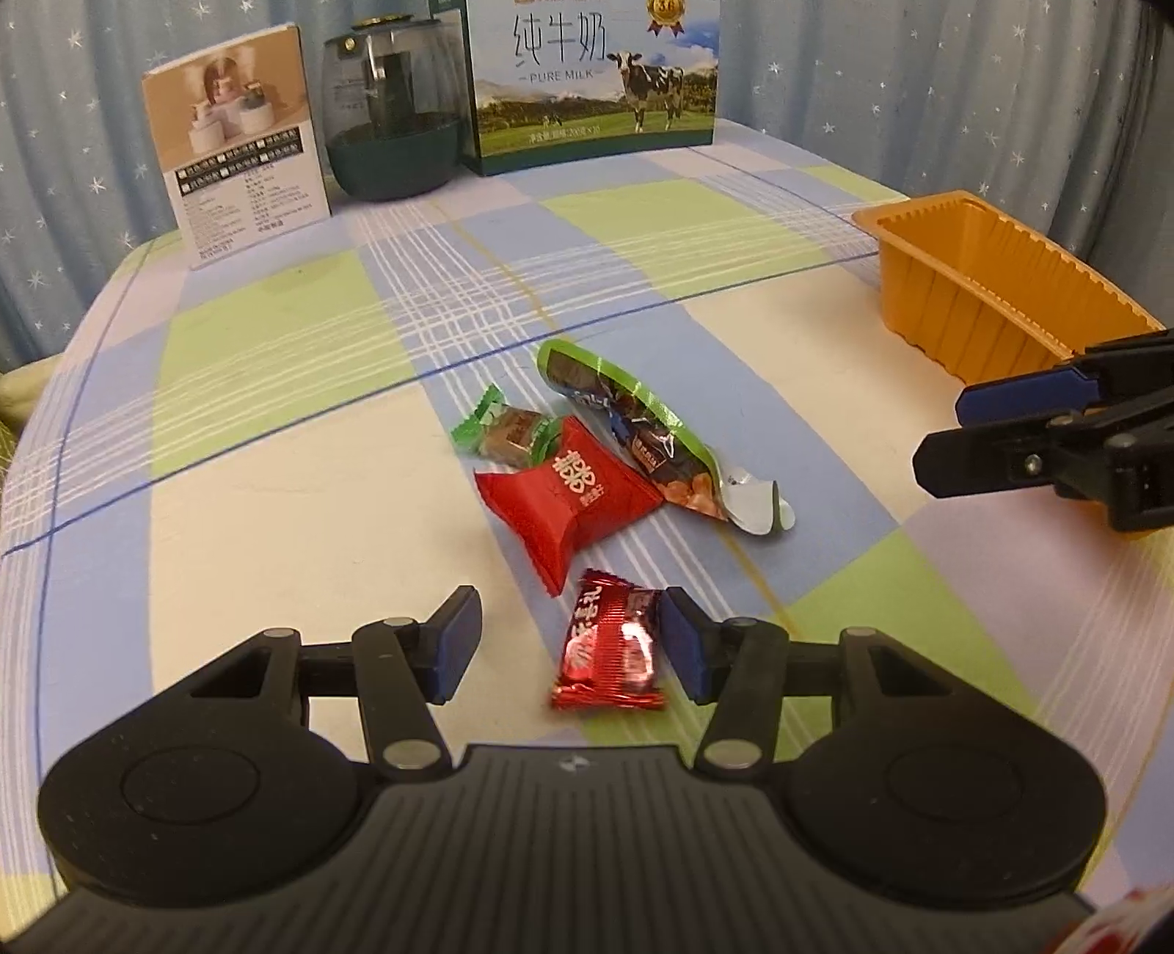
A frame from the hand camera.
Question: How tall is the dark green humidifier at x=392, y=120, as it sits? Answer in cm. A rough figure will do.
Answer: About 15 cm.

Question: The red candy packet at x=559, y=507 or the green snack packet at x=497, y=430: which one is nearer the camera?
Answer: The red candy packet.

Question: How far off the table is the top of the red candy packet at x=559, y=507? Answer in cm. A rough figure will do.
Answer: About 3 cm.

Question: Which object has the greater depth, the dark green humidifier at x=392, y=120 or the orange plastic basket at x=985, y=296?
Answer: The dark green humidifier.

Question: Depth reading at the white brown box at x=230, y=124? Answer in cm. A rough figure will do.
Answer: About 31 cm.

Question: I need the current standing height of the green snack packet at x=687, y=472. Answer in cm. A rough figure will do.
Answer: About 4 cm.

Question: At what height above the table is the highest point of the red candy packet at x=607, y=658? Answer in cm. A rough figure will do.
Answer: About 2 cm.

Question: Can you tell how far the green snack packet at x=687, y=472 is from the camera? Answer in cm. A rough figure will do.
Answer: About 19 cm.

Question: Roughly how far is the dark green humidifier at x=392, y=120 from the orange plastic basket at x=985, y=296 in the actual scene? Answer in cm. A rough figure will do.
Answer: About 45 cm.

